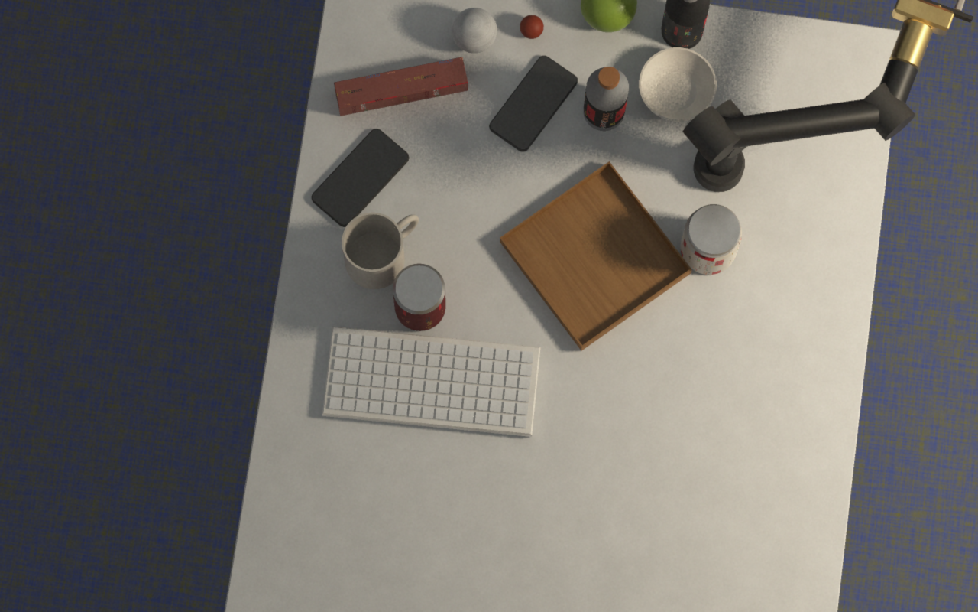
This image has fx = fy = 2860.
- The keyboard near column 431, row 381 is how far from the camera?
- 4.09 m
- what depth is the bottle near column 605, row 99 at
- 4.08 m
- Distance between the keyboard near column 431, row 381 and the ball near column 474, row 30 please
- 0.52 m
- Estimate the camera's range to the ball near column 474, row 30.
- 4.16 m
- How long would a straight line from point column 439, row 405 to the bottle near column 605, row 99 be?
- 0.50 m
